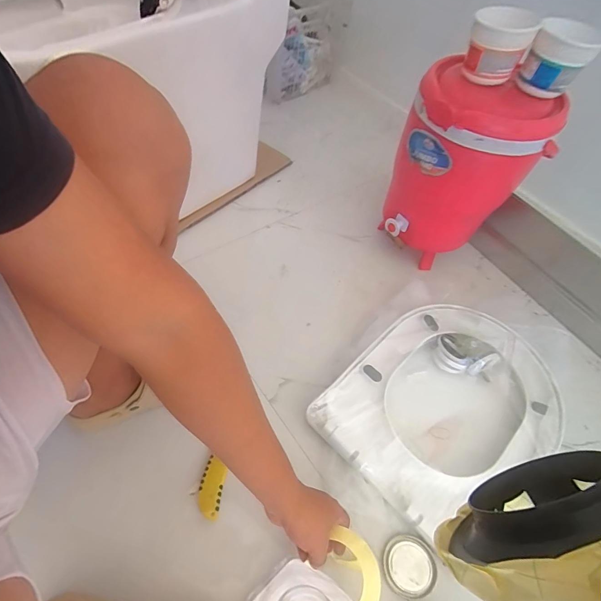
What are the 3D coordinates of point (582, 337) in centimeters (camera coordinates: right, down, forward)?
(56.6, 7.7, 77.1)

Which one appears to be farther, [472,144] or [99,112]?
[472,144]

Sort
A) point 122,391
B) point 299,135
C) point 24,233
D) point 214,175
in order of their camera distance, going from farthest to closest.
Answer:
point 299,135
point 214,175
point 122,391
point 24,233

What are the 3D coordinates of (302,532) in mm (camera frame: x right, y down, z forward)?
(1, 263, 393)

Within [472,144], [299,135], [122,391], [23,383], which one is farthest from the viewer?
[299,135]

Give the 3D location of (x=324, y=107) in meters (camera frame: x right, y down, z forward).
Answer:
(0.071, -0.613, 1.210)

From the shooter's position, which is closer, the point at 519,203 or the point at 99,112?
the point at 99,112

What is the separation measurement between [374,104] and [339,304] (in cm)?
74.0

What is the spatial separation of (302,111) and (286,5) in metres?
0.38

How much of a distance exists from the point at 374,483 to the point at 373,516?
4.7cm

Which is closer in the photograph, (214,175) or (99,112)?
(99,112)

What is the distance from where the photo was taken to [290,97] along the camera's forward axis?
121.7cm

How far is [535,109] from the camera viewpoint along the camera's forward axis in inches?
22.46

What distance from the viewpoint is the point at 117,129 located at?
27.7 centimetres

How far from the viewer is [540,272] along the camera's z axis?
799mm

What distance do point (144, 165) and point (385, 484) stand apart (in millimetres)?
542

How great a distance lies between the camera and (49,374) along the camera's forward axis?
32.4 centimetres

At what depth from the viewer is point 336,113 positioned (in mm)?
1191

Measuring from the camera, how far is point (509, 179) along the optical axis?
63.9 centimetres

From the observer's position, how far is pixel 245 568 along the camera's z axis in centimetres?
90.9

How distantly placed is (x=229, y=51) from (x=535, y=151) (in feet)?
1.91

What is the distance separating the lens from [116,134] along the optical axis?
0.28 meters

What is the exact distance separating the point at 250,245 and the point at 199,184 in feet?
0.67
